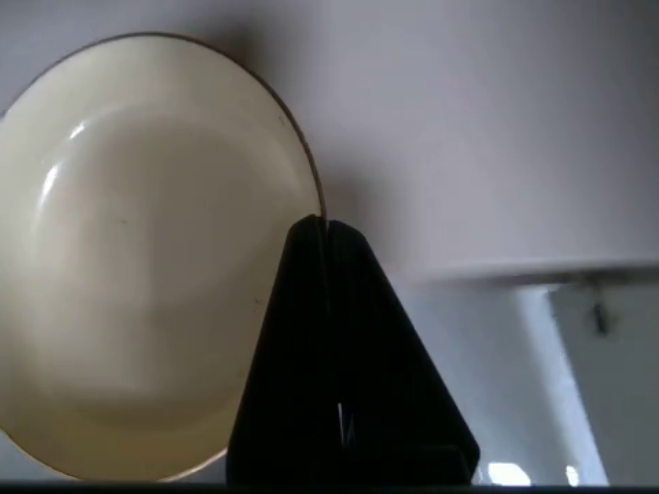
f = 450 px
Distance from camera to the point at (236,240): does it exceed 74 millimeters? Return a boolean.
True
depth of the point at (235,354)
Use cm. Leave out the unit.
17.4
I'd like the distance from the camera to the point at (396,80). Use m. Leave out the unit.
0.248
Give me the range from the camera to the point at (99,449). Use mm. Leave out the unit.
161
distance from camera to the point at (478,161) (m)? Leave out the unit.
0.235
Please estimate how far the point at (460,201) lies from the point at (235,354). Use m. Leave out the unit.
0.136
